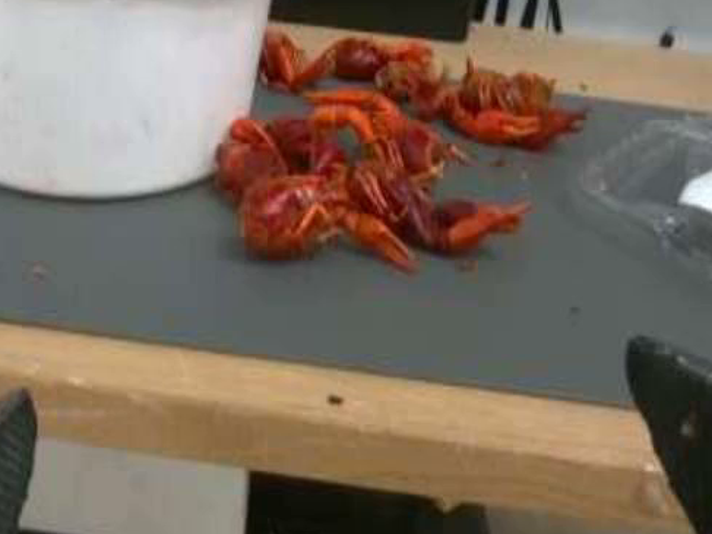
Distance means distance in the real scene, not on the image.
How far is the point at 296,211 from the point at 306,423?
0.097 m

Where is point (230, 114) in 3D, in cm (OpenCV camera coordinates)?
(-7.0, -6.3, 39.7)

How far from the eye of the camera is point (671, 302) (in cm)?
36.8

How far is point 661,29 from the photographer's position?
3007 mm

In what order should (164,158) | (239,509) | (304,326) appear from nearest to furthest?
1. (304,326)
2. (164,158)
3. (239,509)

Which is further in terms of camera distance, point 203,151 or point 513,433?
point 203,151

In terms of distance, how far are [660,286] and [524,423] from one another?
14.2 centimetres

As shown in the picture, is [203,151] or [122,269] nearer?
[122,269]

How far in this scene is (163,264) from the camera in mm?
324

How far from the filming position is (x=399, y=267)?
35.6 cm

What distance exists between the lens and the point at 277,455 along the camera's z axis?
0.262 m

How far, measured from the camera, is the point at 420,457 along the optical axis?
0.263 metres

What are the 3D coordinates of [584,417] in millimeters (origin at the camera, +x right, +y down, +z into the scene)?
(86, 44, 285)

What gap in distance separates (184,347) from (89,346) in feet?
0.122

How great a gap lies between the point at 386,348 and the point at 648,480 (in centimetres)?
10.2

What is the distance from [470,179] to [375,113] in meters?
0.067

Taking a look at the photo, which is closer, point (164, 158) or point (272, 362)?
point (272, 362)

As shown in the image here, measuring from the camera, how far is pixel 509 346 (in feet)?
1.032

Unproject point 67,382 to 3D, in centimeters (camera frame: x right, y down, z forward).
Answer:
(-10.6, 3.2, 25.3)

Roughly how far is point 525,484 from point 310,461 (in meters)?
0.078

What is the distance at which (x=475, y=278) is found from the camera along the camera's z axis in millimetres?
358

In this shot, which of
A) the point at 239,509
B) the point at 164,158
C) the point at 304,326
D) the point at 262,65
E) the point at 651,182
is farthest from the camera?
the point at 239,509

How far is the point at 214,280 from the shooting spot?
321mm
